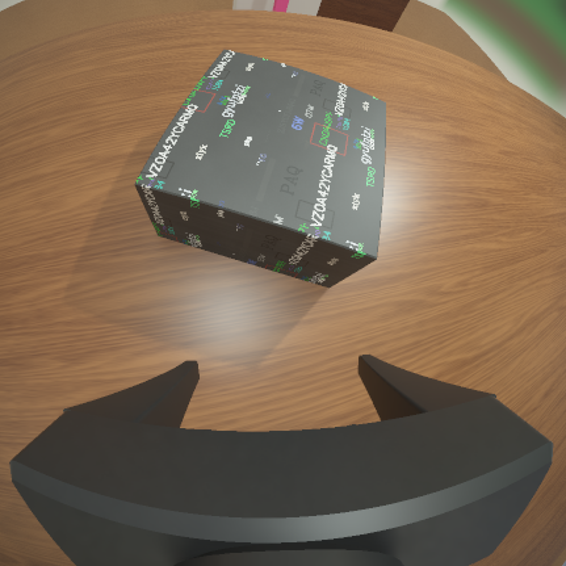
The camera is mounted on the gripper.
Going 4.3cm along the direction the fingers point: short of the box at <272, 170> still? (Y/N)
N
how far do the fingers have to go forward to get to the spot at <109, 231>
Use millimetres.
59mm
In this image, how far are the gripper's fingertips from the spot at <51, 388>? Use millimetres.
160mm
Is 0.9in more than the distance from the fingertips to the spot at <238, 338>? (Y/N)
N
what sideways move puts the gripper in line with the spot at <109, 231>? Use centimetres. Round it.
12cm left
